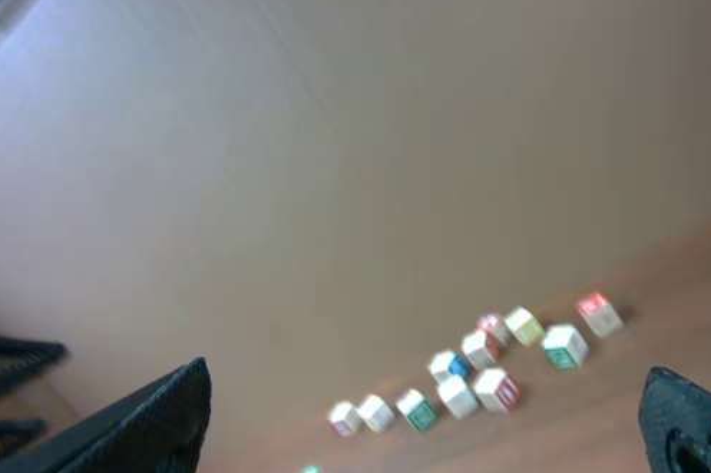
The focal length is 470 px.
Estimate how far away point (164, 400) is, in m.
0.08
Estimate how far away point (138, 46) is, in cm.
63.4
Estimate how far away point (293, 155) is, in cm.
64.4
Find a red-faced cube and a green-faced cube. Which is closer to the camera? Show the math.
Red-faced cube: pixel (498, 393), depth ≈ 47.6 cm
Green-faced cube: pixel (416, 407), depth ≈ 54.4 cm
Depths: 47.6 < 54.4
Closer: red-faced cube
